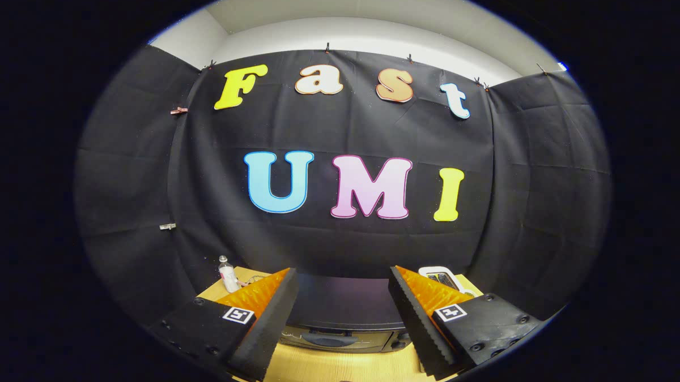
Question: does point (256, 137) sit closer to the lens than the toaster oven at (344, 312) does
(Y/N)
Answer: N

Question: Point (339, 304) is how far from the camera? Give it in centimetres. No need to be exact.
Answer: About 35 centimetres

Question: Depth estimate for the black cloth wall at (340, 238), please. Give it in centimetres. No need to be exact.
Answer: About 81 centimetres

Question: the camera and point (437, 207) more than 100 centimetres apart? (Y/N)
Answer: N

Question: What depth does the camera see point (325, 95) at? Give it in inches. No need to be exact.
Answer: About 31 inches

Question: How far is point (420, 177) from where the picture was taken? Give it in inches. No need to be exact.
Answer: About 32 inches

